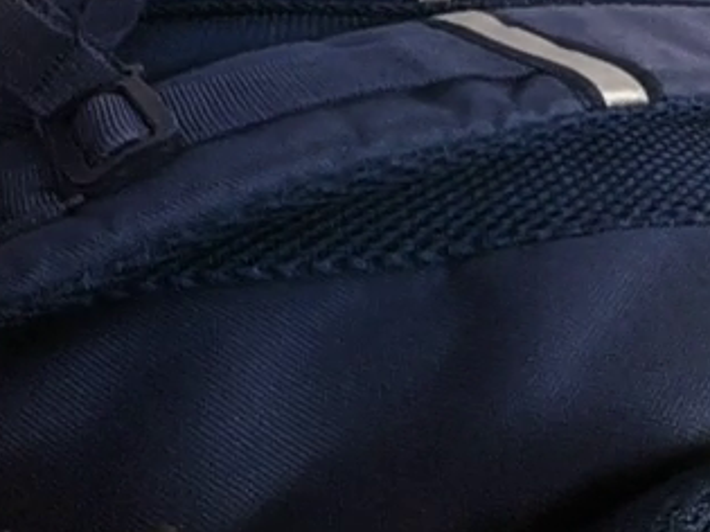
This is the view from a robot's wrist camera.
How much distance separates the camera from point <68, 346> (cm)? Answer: 11.0 centimeters
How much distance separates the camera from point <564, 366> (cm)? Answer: 10.2 centimeters
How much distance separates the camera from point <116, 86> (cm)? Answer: 13.1 centimeters
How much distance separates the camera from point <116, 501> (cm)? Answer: 10.1 centimeters
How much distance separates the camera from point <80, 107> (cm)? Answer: 13.1 centimeters
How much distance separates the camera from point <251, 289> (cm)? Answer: 11.2 centimeters
